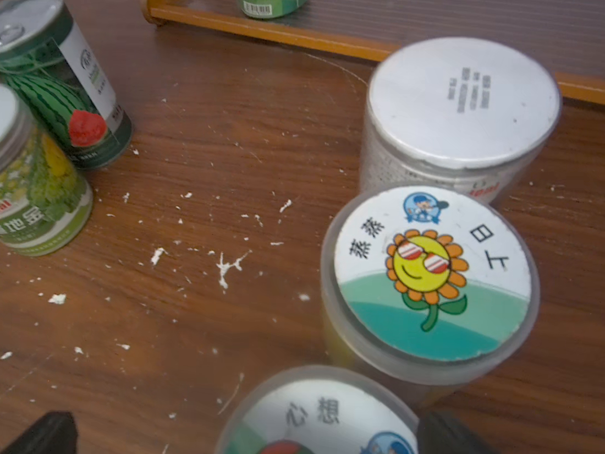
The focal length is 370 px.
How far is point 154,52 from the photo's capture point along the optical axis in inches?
16.25

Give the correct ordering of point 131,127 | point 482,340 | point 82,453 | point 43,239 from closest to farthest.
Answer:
point 482,340 → point 82,453 → point 43,239 → point 131,127

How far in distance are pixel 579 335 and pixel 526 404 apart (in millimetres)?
51

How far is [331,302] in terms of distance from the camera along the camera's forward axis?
0.565 feet

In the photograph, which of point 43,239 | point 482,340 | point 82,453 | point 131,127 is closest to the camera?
point 482,340

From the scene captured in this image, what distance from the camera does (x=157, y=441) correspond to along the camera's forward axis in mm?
213

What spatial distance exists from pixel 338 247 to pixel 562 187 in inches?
7.85

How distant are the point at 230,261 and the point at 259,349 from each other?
0.218 ft

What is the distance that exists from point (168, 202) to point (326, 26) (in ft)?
0.79

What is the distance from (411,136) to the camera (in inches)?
7.73

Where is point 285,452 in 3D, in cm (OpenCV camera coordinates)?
(-0.7, 7.8, 13.9)

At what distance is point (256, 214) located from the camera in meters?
0.30

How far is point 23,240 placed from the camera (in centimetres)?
25.5

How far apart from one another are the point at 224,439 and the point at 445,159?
15.0cm

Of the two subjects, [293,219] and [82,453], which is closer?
[82,453]

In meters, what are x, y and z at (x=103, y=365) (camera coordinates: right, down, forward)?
(-0.138, 0.091, 0.236)

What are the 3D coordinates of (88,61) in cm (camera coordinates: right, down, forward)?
(-17.5, -12.7, 27.3)

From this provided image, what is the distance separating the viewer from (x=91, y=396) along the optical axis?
22.5cm

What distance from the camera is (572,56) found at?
0.36 m

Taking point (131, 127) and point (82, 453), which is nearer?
point (82, 453)

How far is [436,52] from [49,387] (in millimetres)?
316

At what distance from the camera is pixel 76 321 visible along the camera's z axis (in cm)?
25.1

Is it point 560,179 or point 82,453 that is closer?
point 82,453
